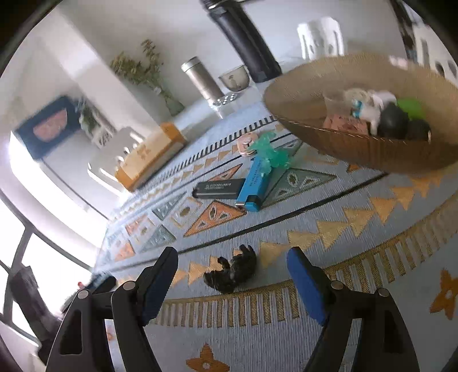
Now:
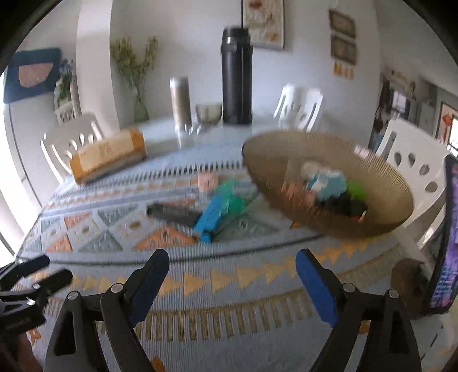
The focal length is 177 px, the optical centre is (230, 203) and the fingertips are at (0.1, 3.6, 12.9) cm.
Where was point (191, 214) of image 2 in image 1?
[234, 184]
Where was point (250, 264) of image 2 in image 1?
[304, 225]
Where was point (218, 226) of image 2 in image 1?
[265, 188]
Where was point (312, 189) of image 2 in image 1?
[360, 116]
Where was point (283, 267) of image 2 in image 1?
[345, 223]
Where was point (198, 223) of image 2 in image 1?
[241, 192]
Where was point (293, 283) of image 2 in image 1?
[357, 243]
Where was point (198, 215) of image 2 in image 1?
[241, 183]
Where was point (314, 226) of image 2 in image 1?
[375, 163]
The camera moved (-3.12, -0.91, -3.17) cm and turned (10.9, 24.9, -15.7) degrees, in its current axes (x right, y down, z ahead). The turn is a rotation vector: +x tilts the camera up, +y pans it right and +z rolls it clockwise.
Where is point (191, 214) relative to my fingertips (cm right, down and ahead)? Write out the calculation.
Match in image 1: (234, 184)
Lens distortion: small
Corrected for the turn = (234, 184) rotated by (-10.9, -24.9, 15.7) degrees = (154, 208)
Disparity in x = 154 - 191 = -37 px
Pixels from centre = 154 - 230 = -76 px
Depth = (focal length × move right - pixels from centre × move ahead) / disparity = (177 × (-3.12) - (-76) × (-3.17)) / (-37) = (-552.24 - 240.92) / (-37) = -793.16 / (-37) = 21.4 cm
Right of the camera = (x - centre x) × depth / focal length = (191 - 230) × 21.4 / 177 = -4.7 cm
Down from the camera = (y - centre y) × depth / focal length = (214 - 203) × 21.4 / 177 = 1.3 cm
From the fingertips = (right, down, depth) - fingertips = (-4.7, 1.3, 21.4) - (0.1, 3.6, 12.9) = (-4.8, -2.3, 8.5) cm
Between the fingers? no
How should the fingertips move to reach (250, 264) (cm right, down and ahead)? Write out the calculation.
Match in image 1: (304, 225)
Lens distortion: too large to triangulate
Depth by eye ≈ 17.5 cm
Right of the camera ≈ 2.0 cm
Down from the camera ≈ 6.3 cm
From the fingertips = (right, down, depth) - fingertips = (2.0, 6.3, 17.5) - (0.1, 3.6, 12.9) = (1.9, 2.7, 4.6) cm
Between the fingers? no
